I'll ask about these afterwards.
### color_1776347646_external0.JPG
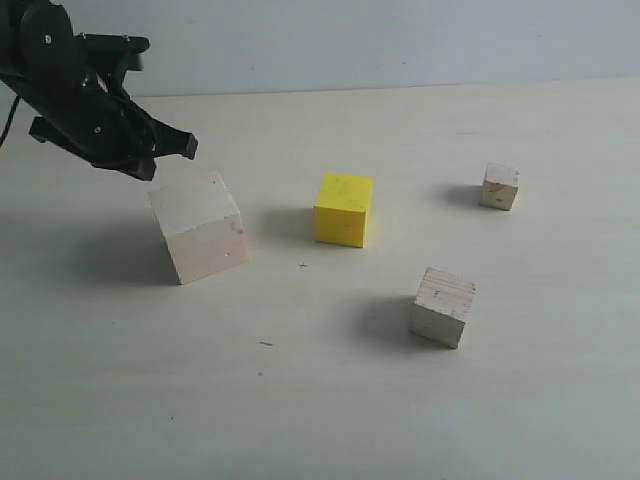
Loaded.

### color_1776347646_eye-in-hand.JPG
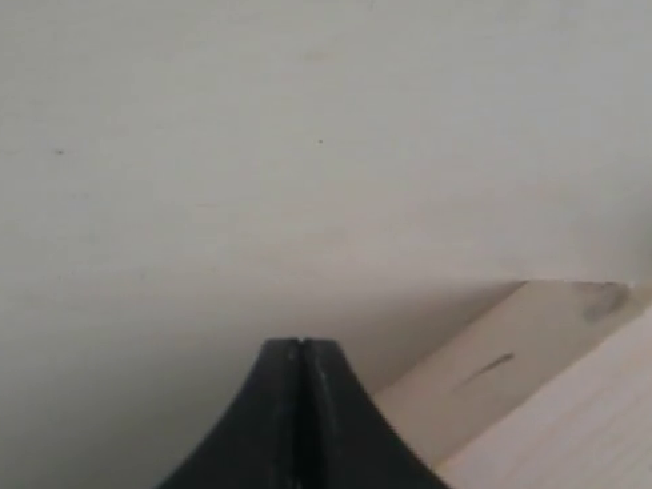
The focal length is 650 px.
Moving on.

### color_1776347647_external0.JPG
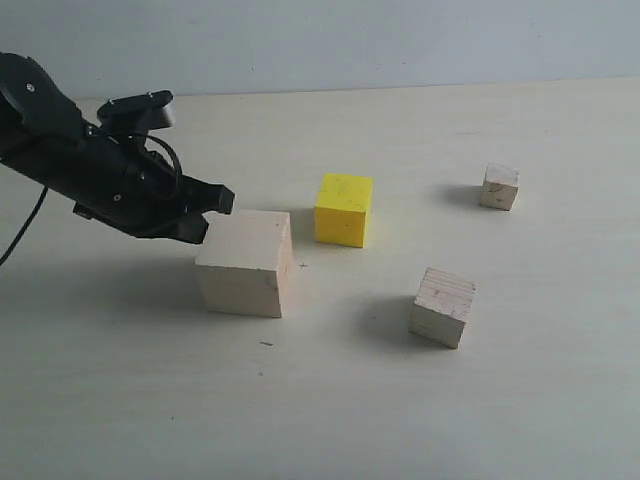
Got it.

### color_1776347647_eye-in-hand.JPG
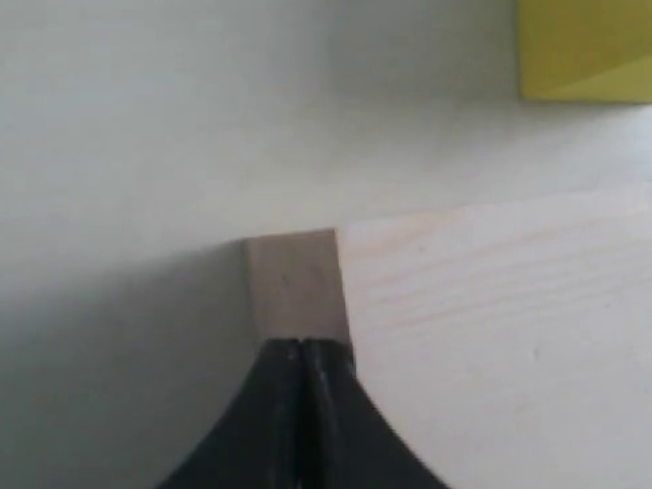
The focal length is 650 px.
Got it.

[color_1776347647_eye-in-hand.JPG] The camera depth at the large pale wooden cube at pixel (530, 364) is 12.6 centimeters.
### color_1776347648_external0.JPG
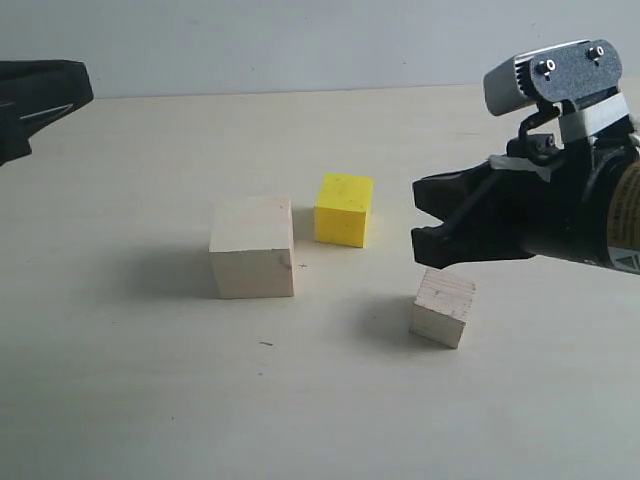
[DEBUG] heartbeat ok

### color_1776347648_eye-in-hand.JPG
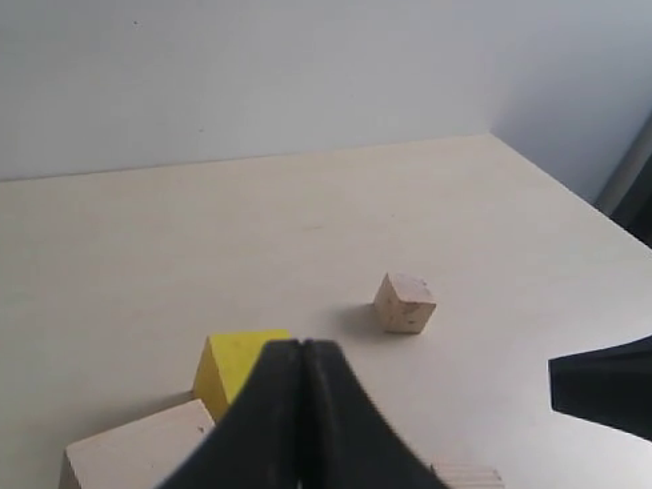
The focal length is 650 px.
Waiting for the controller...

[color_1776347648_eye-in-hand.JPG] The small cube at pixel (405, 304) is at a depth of 60.0 centimeters.
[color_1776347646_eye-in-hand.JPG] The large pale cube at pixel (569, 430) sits 13.5 centimeters from the camera.
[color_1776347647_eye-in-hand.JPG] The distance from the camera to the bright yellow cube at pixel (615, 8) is 17.6 centimeters.
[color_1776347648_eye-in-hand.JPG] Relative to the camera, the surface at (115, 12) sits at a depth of 58.4 centimeters.
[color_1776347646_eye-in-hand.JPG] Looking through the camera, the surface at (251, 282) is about 21.1 centimeters away.
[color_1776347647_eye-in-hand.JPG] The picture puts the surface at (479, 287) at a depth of 12.4 centimeters.
